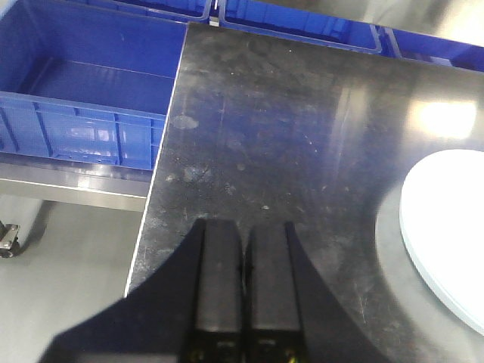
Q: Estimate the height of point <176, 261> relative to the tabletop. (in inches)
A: 6.4
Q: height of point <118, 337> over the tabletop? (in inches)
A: 7.1
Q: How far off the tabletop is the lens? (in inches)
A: 9.8
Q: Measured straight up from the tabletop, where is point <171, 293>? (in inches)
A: 6.7
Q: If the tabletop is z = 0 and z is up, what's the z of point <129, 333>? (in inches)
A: 7.1
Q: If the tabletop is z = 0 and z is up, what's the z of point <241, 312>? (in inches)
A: 6.6
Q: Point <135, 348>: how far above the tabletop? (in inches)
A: 7.2
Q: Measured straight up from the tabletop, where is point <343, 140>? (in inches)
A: 0.0
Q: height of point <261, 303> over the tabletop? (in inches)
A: 6.7
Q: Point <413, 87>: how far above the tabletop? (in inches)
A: 0.0
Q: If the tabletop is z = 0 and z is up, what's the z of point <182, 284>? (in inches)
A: 6.6
